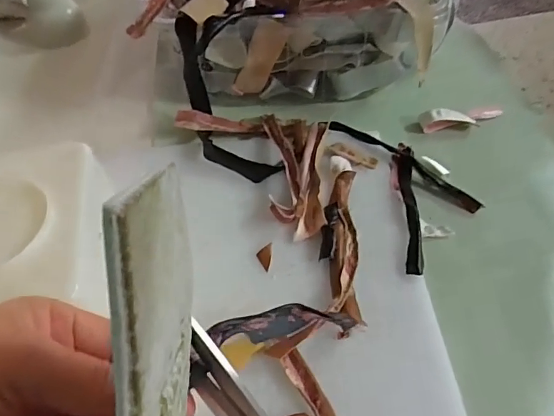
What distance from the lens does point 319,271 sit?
335 millimetres

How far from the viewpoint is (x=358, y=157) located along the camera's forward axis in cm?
40.4

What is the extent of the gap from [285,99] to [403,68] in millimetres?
120

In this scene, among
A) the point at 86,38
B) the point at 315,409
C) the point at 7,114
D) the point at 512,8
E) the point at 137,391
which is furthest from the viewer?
the point at 512,8

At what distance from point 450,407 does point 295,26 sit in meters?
0.314

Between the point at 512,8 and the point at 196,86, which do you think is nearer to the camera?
the point at 196,86

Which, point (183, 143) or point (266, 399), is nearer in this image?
point (266, 399)

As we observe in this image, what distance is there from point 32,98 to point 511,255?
1.655ft

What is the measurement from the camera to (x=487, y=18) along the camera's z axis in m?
2.009

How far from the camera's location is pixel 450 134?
1.457ft

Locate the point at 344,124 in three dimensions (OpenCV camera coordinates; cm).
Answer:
(6.5, -8.0, 43.6)

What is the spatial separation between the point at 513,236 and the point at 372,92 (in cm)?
19.8

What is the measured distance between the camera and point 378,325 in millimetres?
307

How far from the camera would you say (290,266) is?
1.115 feet

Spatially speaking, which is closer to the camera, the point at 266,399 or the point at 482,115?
the point at 266,399

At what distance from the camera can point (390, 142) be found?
1.363ft

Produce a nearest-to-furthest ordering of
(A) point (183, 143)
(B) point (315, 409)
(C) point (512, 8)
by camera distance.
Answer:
(B) point (315, 409) → (A) point (183, 143) → (C) point (512, 8)

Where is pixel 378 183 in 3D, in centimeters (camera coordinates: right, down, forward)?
(8.6, -2.1, 38.6)

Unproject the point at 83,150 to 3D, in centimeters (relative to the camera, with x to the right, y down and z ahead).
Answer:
(-11.5, -3.4, 26.9)

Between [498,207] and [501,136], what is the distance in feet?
0.297

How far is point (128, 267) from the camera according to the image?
0.241 feet

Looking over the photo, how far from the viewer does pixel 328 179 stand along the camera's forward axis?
0.385 m

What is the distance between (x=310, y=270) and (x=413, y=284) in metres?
0.073
